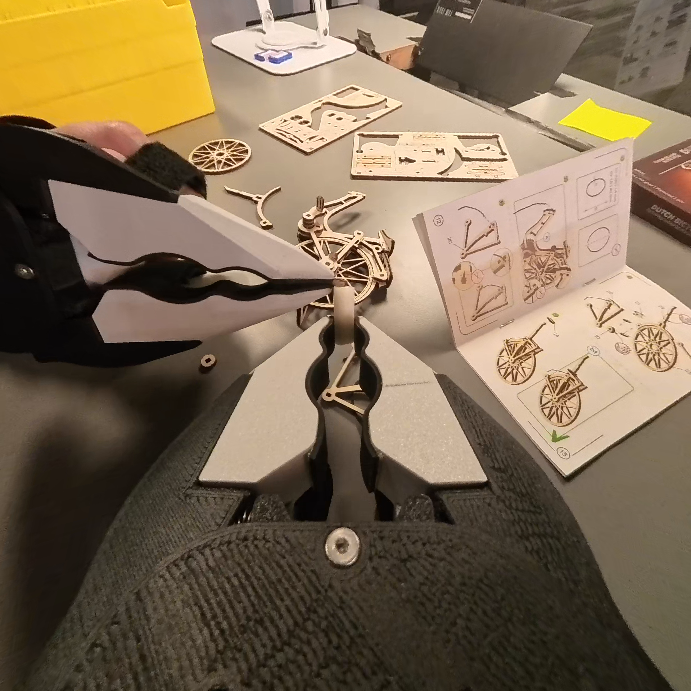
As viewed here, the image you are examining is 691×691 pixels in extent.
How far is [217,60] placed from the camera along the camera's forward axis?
1.537ft

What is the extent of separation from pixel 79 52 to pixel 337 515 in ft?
1.43

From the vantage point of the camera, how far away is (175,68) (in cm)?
31.2

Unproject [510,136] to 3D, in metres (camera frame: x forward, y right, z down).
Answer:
(0.332, 0.189, -0.239)

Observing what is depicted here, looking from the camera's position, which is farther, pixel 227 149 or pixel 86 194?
pixel 227 149

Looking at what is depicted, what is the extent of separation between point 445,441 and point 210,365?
15.7cm

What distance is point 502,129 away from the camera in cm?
34.0

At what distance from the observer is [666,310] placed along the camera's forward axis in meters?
0.20

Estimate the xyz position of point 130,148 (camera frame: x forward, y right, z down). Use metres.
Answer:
(0.126, -0.094, -0.086)

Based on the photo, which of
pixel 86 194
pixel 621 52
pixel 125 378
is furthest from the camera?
pixel 621 52

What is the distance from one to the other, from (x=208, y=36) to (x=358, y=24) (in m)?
0.28

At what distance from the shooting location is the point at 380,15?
587mm

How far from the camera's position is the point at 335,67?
446mm

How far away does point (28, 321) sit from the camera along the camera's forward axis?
0.12 meters

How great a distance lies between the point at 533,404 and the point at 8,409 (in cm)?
31.3

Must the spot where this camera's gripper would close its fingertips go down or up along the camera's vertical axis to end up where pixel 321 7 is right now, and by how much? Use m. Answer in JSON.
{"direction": "up", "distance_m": 0.493}

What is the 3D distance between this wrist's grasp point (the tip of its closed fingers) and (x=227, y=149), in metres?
0.30

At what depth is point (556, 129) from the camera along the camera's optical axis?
1.112 feet

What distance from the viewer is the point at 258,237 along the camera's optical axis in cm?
11.6

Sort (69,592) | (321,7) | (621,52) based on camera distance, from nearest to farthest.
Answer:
(69,592), (321,7), (621,52)

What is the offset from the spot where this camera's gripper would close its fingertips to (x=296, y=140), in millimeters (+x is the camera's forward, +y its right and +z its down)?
(176, -55, -220)

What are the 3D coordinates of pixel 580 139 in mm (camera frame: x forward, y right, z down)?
(325, 263, -231)

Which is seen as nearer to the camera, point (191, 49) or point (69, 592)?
point (69, 592)

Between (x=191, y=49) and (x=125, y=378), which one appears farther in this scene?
(x=191, y=49)

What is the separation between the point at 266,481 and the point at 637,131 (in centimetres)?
52.2

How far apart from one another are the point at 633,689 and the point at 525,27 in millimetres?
637

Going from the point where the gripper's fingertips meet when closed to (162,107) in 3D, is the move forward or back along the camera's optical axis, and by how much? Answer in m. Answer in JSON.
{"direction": "forward", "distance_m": 0.175}
